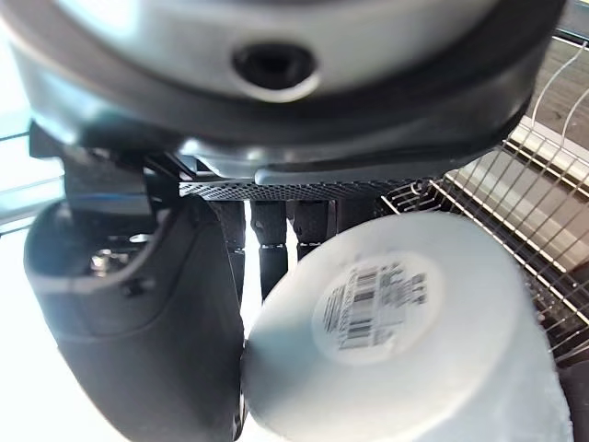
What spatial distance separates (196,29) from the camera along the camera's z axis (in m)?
0.039

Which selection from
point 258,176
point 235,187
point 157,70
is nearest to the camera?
point 157,70

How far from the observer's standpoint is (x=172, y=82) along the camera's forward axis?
0.143 ft

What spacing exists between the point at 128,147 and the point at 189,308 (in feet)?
0.108

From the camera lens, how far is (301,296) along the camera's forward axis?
0.300 feet

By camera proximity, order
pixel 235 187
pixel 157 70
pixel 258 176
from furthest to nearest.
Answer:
pixel 235 187
pixel 258 176
pixel 157 70

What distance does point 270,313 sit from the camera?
89mm

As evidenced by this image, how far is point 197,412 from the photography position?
6.3cm

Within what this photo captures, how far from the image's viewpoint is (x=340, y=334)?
7.4cm

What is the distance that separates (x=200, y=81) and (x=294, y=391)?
7.0 centimetres

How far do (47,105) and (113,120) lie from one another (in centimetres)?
1.1

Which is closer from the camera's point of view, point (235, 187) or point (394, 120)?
point (394, 120)

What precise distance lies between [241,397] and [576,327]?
48.4cm

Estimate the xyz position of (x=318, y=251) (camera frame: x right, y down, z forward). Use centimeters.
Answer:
(0.9, 0.7, 10.1)

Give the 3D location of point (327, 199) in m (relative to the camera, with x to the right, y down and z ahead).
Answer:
(0.013, -0.013, 0.111)

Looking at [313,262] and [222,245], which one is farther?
[313,262]

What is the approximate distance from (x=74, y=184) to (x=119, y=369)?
3.5 cm

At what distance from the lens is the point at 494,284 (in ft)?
0.210

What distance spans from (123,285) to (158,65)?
0.035 metres

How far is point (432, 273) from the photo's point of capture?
0.074 m

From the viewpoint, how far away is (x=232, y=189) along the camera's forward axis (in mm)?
93

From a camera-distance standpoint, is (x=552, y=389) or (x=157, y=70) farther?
(x=552, y=389)

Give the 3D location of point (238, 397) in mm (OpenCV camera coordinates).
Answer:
(-15, 44, 74)
